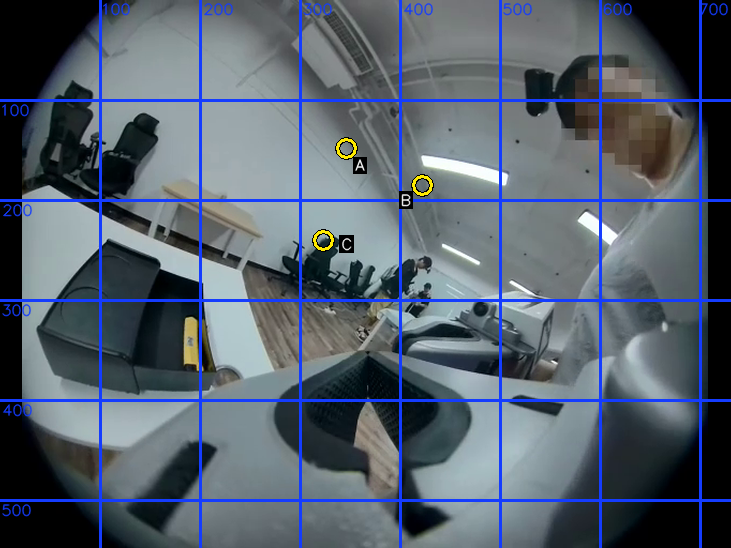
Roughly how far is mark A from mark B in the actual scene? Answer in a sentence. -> distance from mark A to mark B is roughly 2.03 m
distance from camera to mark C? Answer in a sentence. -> The camera's distance to mark C comes out to 2.93 m.
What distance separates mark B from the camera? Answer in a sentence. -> Mark B appears at a camera distance of 3.43 m.
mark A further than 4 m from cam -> no
